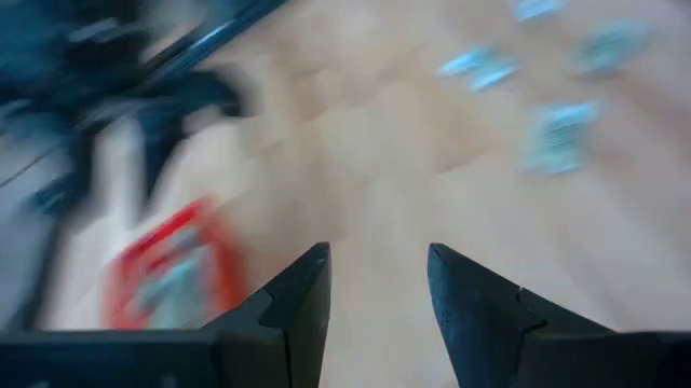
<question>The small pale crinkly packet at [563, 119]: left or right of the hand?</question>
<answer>right</answer>
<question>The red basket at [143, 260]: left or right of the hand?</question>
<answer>left</answer>
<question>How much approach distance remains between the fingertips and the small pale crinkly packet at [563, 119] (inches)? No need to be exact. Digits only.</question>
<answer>6</answer>
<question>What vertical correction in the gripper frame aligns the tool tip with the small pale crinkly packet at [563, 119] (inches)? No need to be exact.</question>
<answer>up: 1</answer>
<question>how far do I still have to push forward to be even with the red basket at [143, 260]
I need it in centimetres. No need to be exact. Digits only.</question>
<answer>19</answer>
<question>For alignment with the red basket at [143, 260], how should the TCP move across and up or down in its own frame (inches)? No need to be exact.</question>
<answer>left: 8, down: 4</answer>
